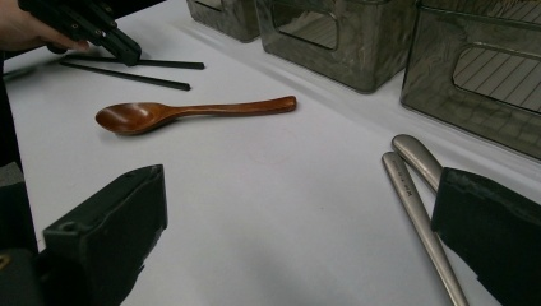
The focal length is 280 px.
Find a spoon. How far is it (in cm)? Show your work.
Pixel: (128, 117)
Endpoints: (97, 121), (294, 108)
Size in pixels = √((294 - 97)² + (121 - 108)²) = 197 px
Physical size ≈ 17.8 cm
Distance = focal length × physical size / size in pixels = 280 × 17.8 / 197 = 25.3 cm
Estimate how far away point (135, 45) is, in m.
0.348
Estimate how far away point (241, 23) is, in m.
0.329
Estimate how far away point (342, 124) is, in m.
0.219
